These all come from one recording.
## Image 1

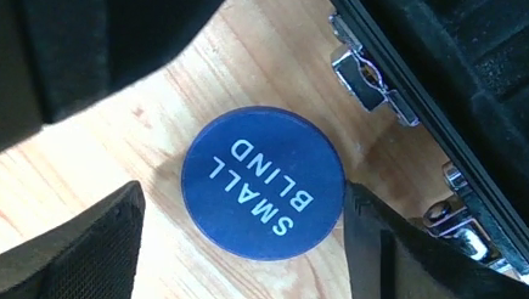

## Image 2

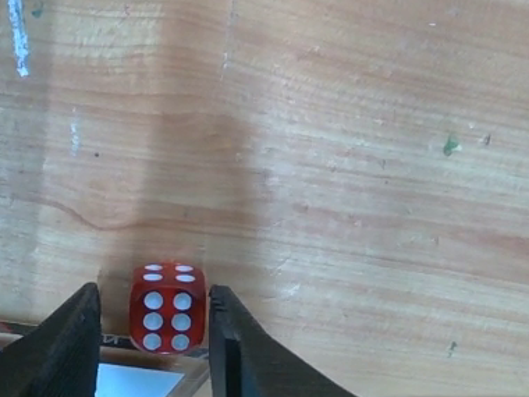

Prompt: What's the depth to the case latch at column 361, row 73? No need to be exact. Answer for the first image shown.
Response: It's roughly 0.11 m from the lens.

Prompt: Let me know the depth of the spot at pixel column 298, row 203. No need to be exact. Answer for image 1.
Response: The depth is 0.15 m.

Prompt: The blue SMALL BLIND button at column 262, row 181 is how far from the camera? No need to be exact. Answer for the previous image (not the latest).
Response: The camera is 0.15 m from the blue SMALL BLIND button at column 262, row 181.

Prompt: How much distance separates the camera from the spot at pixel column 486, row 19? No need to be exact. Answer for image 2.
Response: Somewhere near 0.15 m.

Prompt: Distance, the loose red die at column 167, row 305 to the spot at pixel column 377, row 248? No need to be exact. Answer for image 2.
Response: About 0.06 m apart.

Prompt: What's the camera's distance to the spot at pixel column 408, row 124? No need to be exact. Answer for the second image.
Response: Roughly 0.15 m from the viewpoint.

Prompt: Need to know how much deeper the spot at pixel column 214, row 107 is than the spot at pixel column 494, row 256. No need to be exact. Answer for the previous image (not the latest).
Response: It's 0.03 m farther away.

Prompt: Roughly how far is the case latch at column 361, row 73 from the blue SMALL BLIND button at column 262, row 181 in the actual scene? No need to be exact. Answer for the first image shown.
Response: Close to 0.06 m.

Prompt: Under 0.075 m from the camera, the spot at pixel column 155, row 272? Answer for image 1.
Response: no

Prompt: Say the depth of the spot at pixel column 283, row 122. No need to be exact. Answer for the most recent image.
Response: Looks like 0.15 m.

